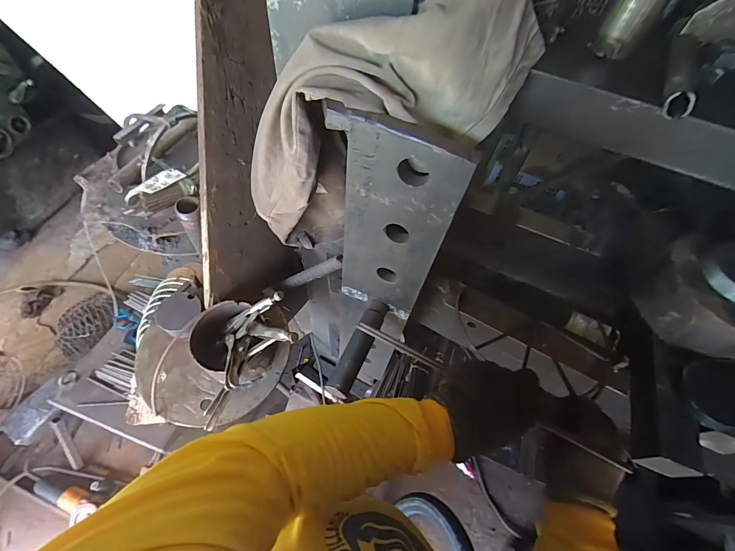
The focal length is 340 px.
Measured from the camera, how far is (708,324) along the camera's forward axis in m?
0.418

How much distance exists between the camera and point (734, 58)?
280 mm

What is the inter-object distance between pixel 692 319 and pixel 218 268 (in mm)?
660

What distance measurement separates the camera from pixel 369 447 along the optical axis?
32.3 cm

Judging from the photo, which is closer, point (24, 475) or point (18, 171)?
point (24, 475)

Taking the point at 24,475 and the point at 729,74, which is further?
the point at 24,475

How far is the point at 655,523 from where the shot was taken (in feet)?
2.665

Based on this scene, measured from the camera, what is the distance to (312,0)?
0.324m

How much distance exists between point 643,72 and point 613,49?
0.115ft

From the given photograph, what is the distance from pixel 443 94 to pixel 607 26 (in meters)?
0.160

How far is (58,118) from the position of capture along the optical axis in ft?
5.129

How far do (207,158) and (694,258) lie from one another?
2.304 feet

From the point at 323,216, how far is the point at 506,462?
817mm

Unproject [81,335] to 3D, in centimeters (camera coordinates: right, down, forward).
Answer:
(-108.8, 22.9, 130.7)

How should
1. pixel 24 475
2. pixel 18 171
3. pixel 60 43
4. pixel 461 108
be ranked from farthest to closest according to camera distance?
1. pixel 18 171
2. pixel 24 475
3. pixel 60 43
4. pixel 461 108

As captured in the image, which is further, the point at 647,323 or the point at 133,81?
the point at 133,81

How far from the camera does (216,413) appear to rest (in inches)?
17.73

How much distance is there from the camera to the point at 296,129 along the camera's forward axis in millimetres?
330

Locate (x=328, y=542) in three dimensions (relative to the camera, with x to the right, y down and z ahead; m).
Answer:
(-0.032, 0.218, 0.280)

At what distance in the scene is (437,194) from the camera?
340mm

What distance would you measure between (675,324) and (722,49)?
322mm

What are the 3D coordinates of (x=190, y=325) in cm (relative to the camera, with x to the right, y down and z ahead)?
(-26.5, 7.6, 51.6)

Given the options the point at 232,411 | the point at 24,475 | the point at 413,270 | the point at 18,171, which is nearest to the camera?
the point at 413,270
